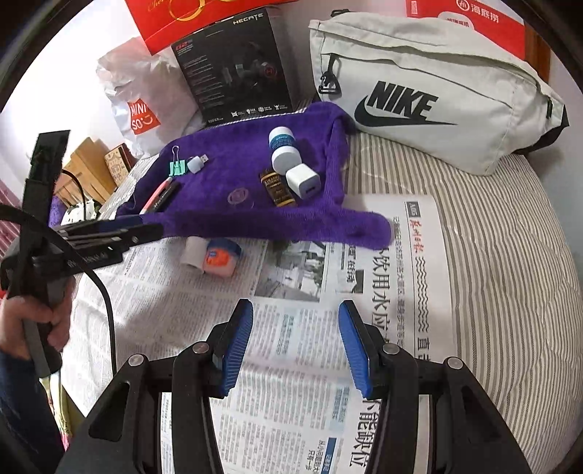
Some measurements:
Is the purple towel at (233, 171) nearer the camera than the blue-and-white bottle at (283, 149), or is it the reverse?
Pretty sure it's the blue-and-white bottle.
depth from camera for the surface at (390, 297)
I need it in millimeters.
The surface at (390, 297) sits about 172 mm away.
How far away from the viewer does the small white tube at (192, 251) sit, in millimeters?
It's roughly 213 mm from the lens.
